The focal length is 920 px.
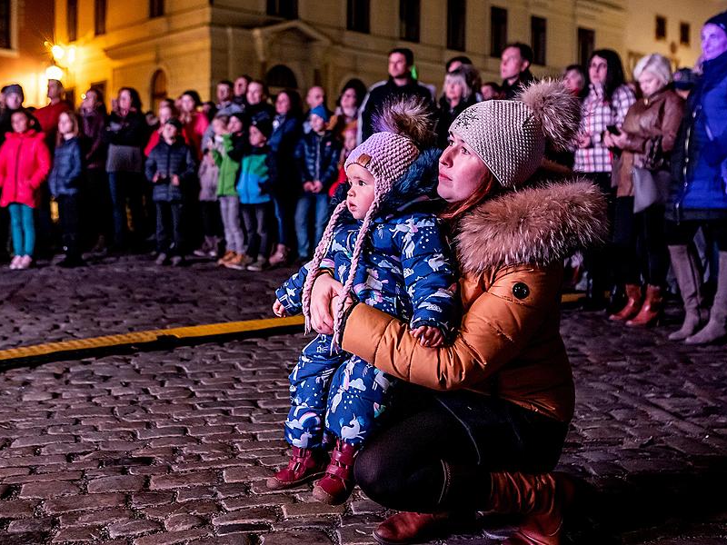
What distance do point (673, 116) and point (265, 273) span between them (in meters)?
5.57

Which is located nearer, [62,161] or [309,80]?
[62,161]

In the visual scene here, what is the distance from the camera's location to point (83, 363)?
19.6 feet

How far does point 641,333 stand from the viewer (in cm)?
742

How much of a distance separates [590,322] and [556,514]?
198 inches

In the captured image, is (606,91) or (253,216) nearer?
(606,91)

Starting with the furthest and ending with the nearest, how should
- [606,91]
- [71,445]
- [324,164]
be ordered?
[324,164], [606,91], [71,445]

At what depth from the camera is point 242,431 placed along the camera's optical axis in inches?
176

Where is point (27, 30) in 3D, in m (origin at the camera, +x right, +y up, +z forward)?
(-11.83, 8.54, 32.26)

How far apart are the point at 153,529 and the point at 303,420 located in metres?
0.66

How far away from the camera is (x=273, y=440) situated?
4.31m

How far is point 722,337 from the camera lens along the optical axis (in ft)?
23.2

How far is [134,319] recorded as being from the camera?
7820 mm

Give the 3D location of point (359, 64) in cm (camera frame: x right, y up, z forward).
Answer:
(-15, 789, 3466)

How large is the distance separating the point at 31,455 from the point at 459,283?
2205 millimetres

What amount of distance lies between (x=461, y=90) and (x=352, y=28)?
27005mm

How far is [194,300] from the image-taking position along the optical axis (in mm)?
9005

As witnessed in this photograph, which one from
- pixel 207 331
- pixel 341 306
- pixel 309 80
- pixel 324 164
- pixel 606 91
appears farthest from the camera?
pixel 309 80

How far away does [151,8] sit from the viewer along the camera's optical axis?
110 ft

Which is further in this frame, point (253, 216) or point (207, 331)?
point (253, 216)

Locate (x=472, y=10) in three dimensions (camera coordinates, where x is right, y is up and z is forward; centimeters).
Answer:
(454, 1096, 3829)

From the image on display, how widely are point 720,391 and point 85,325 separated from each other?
4.83 metres

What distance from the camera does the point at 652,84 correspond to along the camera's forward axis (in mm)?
7575
